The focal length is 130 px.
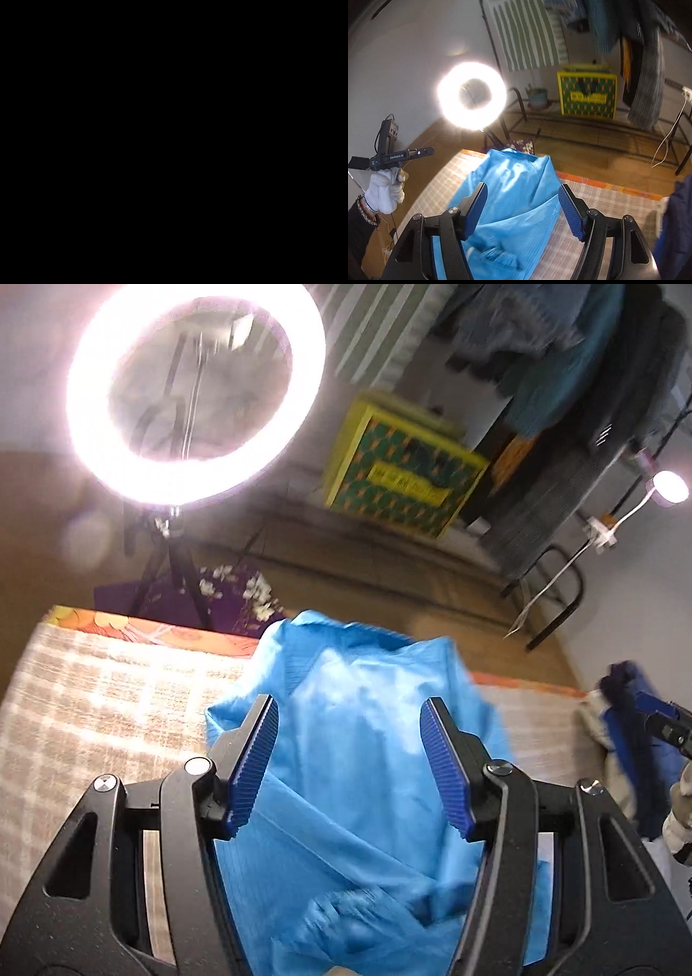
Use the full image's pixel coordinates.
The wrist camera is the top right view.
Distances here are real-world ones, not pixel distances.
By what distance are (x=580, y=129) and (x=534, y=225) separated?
940 mm

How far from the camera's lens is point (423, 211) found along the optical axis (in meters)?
0.369

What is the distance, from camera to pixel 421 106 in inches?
73.39

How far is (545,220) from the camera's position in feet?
0.838

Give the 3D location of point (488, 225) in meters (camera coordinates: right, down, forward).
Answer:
(-0.072, 0.171, 0.264)

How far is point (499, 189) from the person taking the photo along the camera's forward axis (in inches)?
13.85

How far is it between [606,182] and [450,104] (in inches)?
35.48

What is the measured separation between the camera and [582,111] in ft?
2.293

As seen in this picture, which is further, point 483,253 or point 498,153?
point 498,153

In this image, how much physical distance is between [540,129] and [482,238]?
0.981 metres

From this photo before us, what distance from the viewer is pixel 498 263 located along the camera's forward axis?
0.194 meters

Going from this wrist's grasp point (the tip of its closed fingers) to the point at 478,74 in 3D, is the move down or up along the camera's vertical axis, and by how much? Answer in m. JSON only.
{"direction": "up", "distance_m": 0.344}

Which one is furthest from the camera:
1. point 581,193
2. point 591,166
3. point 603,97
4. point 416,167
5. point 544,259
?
point 416,167

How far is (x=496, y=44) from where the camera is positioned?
752mm

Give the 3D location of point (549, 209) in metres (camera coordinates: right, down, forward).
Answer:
(0.064, 0.126, 0.263)

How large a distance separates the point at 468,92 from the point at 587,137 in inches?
33.38

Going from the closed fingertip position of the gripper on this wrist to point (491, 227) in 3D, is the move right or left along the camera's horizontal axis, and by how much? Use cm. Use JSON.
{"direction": "left", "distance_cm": 6.5}

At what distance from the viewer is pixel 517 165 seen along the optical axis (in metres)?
0.398

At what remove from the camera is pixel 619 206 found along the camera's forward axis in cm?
23.1

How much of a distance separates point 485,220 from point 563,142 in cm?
79.7

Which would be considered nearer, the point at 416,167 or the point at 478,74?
the point at 478,74

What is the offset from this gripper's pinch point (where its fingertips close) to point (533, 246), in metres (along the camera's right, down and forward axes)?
(0.027, 0.160, 0.092)

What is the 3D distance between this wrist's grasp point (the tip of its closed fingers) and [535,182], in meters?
0.212

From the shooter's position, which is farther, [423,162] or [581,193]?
[423,162]

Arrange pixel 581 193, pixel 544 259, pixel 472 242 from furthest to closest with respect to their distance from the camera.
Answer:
pixel 581 193 > pixel 472 242 > pixel 544 259

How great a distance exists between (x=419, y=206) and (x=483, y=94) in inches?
21.53

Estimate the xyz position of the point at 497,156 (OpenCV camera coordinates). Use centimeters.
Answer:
(-7.5, 2.4, 45.7)
